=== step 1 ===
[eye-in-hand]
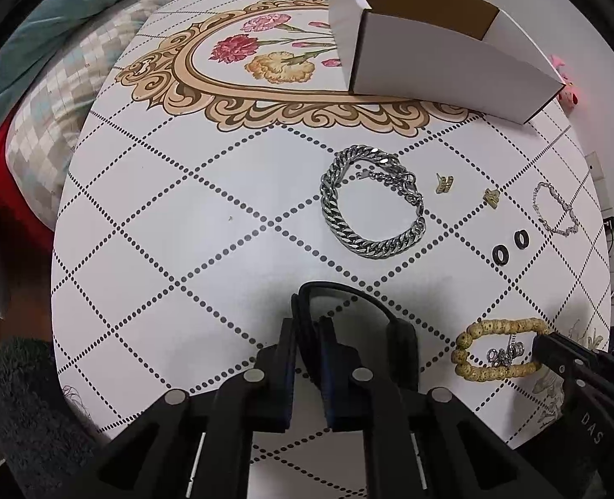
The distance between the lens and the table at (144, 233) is 0.138 m.
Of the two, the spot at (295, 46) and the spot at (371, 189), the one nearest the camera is the spot at (371, 189).
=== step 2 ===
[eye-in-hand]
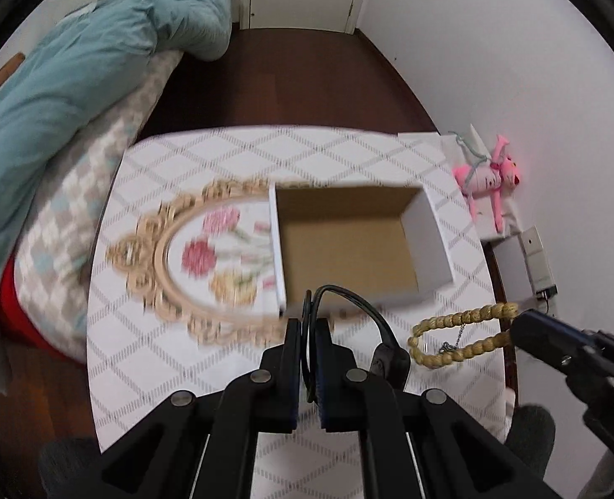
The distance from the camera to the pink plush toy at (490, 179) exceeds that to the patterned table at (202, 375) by 0.427 m.
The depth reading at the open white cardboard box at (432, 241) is 0.267 m.
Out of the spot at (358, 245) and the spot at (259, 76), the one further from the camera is the spot at (259, 76).
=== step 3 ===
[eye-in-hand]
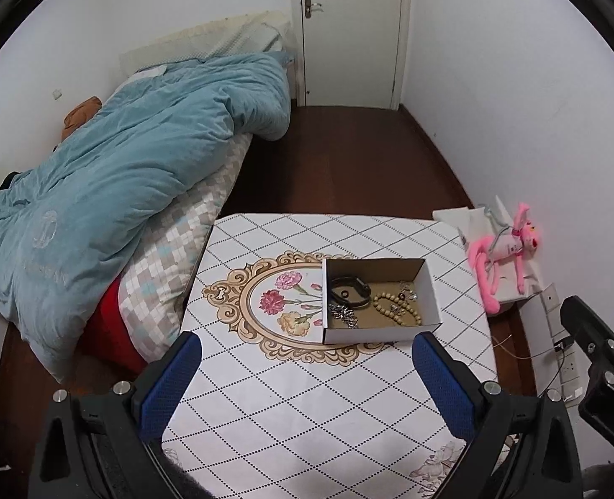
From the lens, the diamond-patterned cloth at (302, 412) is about 0.324 m away.
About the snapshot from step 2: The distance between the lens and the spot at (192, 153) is 0.337 m.
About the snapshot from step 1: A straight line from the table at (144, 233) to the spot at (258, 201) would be 0.077 m long.
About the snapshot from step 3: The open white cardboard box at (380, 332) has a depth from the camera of 0.348 m.
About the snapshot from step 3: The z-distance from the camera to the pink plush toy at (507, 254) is 0.727 m.
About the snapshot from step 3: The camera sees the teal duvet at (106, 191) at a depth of 0.381 m.
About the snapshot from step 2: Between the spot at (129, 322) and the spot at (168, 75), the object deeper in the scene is the spot at (168, 75).
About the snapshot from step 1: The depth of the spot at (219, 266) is 0.134 m.
